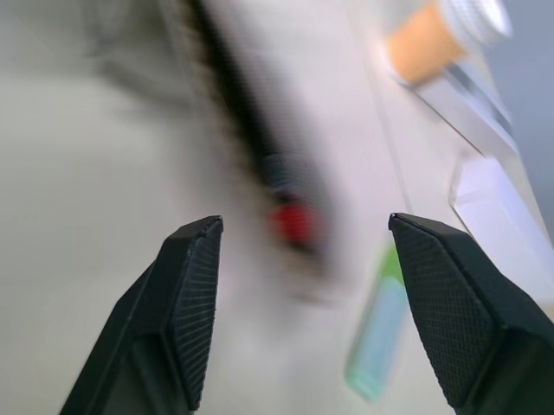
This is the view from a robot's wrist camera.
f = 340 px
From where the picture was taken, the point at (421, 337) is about 82 mm away.
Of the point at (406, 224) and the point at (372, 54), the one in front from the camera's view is the point at (406, 224).
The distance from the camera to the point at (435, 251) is 74 mm.
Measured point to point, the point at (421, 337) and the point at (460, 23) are 336 mm apart.
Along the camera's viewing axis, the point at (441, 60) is 351 mm out.
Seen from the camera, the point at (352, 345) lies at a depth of 220 mm.
